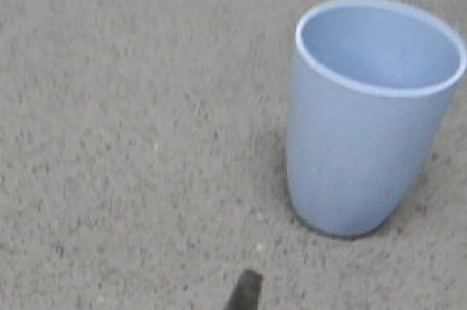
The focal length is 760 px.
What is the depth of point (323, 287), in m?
0.378
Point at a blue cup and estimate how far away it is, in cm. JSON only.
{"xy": [377, 72], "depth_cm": 39.7}
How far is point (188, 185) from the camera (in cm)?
42.3
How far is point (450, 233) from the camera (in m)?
0.413
